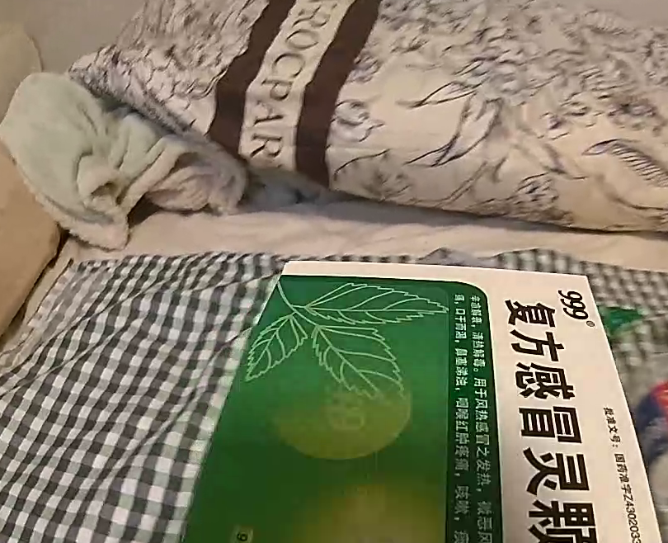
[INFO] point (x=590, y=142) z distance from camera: 478 mm.
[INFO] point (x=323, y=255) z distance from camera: 540 mm.
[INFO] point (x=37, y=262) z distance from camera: 518 mm.
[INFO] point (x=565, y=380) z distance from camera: 86 mm.
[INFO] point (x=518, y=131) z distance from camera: 483 mm.
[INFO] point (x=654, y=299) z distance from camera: 424 mm.
